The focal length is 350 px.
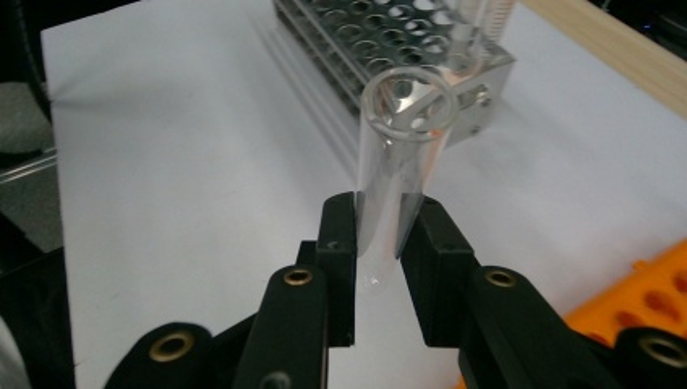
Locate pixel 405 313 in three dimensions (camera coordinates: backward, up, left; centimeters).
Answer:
(-23.2, -7.9, -4.1)

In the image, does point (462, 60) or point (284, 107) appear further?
point (284, 107)

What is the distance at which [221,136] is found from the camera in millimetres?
320

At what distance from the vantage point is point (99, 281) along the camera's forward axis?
25.7 centimetres

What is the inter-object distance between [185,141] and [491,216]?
0.883ft

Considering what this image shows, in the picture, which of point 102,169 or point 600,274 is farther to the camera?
point 102,169

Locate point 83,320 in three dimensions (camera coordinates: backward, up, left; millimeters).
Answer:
(-244, -88, 181)

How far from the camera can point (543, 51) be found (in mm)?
352

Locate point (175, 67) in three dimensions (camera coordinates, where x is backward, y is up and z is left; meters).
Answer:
(-0.372, 0.135, 0.178)

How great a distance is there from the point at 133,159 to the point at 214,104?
0.291 feet

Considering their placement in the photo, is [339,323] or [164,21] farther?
[164,21]

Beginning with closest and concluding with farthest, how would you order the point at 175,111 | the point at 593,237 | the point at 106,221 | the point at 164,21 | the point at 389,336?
the point at 389,336
the point at 593,237
the point at 106,221
the point at 175,111
the point at 164,21

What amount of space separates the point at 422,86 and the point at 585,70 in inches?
14.34

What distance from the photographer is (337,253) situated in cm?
7.4

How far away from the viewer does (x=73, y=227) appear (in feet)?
0.923

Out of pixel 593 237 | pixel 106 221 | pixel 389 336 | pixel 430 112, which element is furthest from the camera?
pixel 106 221

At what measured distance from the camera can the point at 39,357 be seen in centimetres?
33.3

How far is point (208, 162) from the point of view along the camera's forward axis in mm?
306

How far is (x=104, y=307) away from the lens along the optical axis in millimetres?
248

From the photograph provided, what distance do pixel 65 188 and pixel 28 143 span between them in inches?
48.89

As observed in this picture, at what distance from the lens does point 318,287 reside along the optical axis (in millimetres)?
67

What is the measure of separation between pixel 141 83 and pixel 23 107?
135.9cm

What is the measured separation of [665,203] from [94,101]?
1.672 ft
